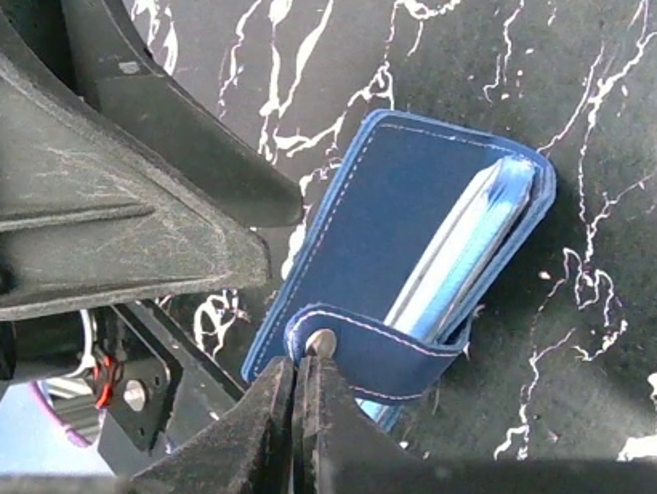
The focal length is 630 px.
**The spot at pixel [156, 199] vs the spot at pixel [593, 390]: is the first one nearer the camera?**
Yes.

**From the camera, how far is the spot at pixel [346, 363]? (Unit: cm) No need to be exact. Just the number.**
15

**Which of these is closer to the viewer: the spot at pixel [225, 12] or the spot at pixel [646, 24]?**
spot at pixel [646, 24]

